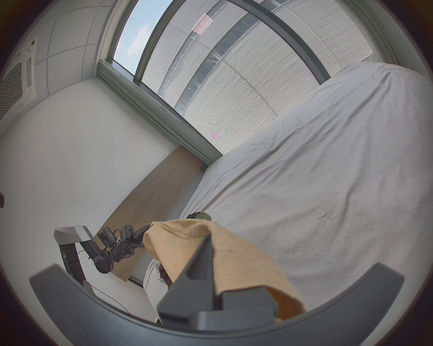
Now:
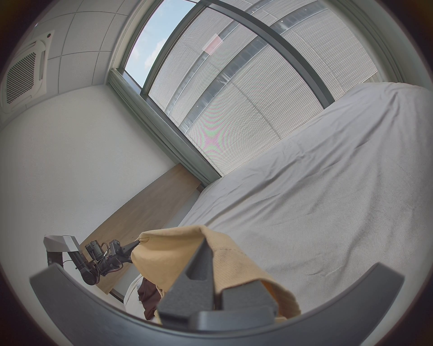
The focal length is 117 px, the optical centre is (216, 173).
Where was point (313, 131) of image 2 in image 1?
[310, 105]
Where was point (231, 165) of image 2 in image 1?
[231, 144]
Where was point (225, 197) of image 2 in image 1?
[231, 171]
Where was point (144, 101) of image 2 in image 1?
[138, 88]
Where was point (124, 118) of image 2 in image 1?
[120, 108]
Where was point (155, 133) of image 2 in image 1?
[153, 118]
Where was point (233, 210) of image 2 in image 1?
[241, 180]
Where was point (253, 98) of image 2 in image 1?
[247, 76]
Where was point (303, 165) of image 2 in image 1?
[302, 135]
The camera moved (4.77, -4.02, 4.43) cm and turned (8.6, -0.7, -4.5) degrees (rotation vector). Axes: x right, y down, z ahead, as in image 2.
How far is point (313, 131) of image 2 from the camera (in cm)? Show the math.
Same point in image 1: (310, 105)
Lens distortion: too large to triangulate
Depth ≈ 53.5 cm
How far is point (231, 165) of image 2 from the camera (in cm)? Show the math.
Same point in image 1: (231, 144)
Lens distortion: small
With the camera's turn undone = (231, 144) rotated by (-8.6, 0.7, 4.5) degrees = (234, 163)
Disparity in x = 234 − 231 = 3 px, too small to triangulate
Depth ≈ 136.4 cm
